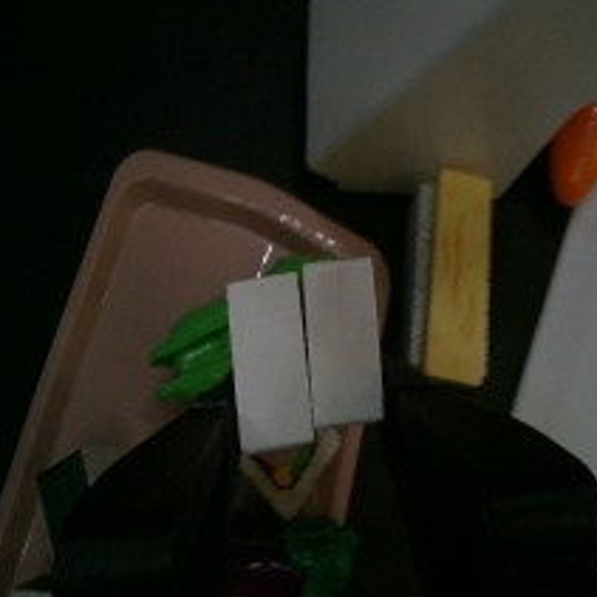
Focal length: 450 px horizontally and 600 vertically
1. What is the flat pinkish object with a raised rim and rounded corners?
It is a tray.
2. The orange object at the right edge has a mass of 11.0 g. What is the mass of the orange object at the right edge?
11.0 g
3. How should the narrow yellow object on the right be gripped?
across its narrow width
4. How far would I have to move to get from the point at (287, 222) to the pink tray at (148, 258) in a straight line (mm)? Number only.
83
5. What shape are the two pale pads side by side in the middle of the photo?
rectangular
